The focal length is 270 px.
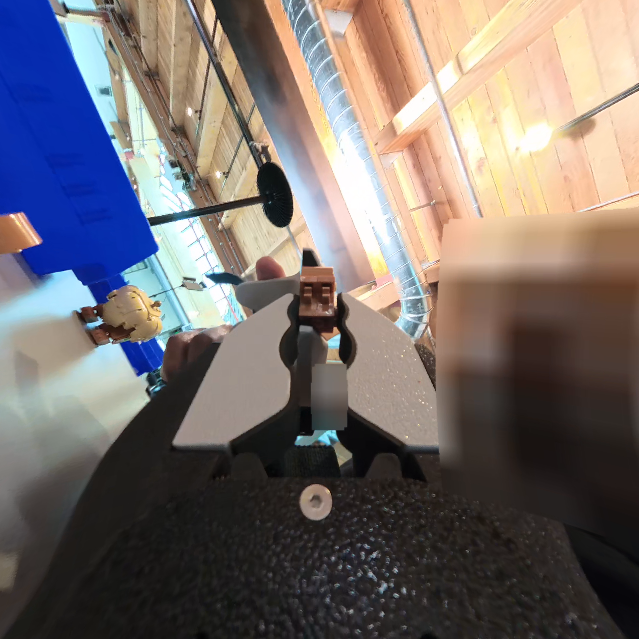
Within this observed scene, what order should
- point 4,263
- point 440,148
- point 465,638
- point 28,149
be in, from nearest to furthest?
1. point 465,638
2. point 4,263
3. point 28,149
4. point 440,148

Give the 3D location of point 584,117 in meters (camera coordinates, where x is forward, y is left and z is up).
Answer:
(1.593, -1.574, 1.202)

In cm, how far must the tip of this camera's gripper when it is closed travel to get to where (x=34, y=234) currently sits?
16.2

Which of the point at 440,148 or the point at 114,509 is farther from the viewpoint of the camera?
the point at 440,148

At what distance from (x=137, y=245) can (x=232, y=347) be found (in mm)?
257

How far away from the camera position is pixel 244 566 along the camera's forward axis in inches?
1.64

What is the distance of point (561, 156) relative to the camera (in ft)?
5.793

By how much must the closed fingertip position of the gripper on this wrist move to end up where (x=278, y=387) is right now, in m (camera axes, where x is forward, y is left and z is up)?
(-0.066, 0.011, -0.030)

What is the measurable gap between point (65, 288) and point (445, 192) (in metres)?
2.764

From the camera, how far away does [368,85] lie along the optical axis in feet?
8.424

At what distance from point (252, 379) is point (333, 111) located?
248.8cm

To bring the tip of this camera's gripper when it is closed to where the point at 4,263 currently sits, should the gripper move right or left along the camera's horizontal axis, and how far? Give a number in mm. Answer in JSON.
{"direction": "left", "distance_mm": 220}

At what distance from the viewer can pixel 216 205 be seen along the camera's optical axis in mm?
1577

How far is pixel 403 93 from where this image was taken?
7.764ft

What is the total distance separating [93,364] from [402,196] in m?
2.967

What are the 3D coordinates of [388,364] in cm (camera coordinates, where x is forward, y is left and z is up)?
(8.5, -2.2, -1.4)

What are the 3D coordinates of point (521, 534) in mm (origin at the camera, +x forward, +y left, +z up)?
(48, -37, -39)

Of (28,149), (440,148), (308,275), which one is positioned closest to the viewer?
(308,275)

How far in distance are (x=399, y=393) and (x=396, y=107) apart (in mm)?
3165

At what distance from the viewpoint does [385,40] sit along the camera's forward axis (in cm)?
230.2

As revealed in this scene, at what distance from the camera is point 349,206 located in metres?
2.544

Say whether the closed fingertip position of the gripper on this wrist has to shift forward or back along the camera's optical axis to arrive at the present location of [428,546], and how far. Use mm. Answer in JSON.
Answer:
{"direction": "back", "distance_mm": 99}

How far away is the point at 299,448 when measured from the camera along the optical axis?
0.271 meters

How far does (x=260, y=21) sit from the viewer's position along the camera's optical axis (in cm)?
237.5

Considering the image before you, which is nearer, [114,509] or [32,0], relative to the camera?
[114,509]

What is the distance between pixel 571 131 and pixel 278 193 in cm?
189.6

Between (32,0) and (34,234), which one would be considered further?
(32,0)
